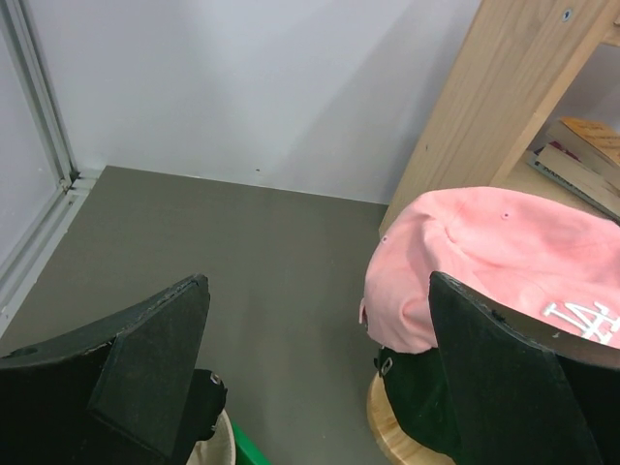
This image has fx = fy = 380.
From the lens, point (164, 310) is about 4 in away.
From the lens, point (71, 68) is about 22 in away.
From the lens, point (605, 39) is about 11 in away.
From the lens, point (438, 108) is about 21 in away.
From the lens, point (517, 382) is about 3 in away.
